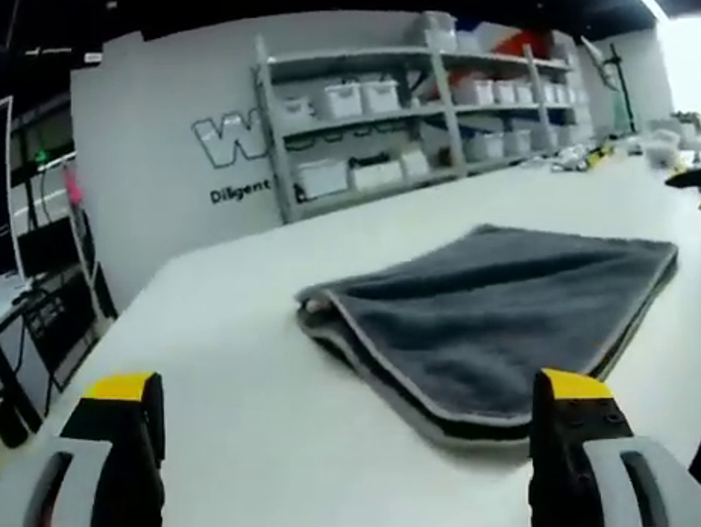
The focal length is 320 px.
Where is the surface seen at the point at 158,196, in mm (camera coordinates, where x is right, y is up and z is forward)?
(-1617, 532, 2333)

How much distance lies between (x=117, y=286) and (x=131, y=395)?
115.37 inches

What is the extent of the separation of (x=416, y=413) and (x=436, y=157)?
3400 mm

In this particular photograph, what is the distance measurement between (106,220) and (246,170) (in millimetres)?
1331

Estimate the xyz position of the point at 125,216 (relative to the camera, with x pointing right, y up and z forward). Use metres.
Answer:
(-1.898, 0.355, 2.220)

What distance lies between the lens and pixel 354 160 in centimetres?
292.9

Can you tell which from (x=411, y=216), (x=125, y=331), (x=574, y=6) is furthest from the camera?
(x=574, y=6)

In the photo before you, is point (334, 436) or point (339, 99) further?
point (339, 99)

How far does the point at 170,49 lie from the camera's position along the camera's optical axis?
2.09 metres

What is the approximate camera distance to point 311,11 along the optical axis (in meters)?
2.49

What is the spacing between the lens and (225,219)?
2596 mm

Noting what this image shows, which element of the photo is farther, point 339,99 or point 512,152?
point 512,152

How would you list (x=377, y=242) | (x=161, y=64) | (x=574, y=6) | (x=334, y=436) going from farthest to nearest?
(x=574, y=6), (x=161, y=64), (x=377, y=242), (x=334, y=436)

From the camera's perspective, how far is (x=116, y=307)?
228.7 cm

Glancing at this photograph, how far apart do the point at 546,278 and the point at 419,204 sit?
0.70m

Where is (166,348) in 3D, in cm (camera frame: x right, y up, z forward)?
(-23.2, -11.3, 35.3)

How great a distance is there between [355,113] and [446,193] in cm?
144.8

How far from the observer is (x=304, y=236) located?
0.88 metres

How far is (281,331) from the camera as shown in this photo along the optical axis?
0.35 metres

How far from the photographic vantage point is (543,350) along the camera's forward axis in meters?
0.20

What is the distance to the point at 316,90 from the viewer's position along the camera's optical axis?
8.567 feet

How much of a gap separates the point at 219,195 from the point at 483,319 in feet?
8.75

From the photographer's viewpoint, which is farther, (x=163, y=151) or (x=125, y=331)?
(x=163, y=151)
